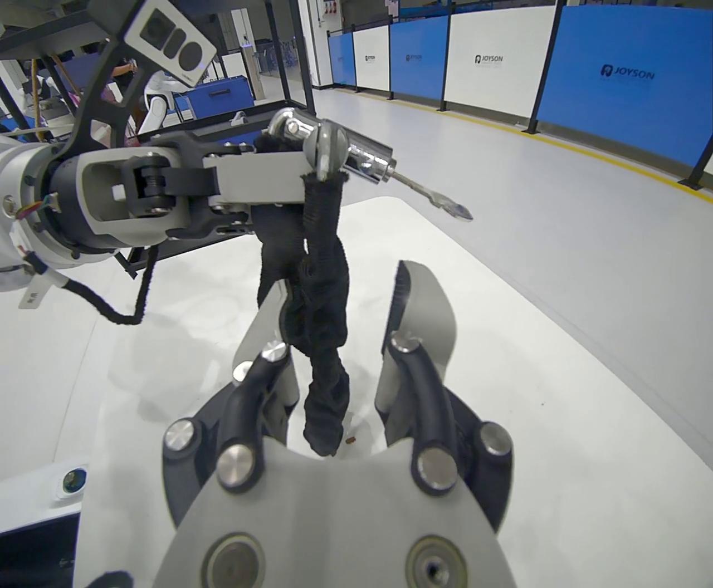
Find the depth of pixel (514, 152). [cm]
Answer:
246.4
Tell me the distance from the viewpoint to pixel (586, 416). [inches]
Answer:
10.3
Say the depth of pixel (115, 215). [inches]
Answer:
5.0
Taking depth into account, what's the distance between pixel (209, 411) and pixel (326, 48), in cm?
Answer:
605.7
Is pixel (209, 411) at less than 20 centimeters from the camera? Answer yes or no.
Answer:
Yes
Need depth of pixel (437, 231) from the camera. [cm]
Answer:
52.2
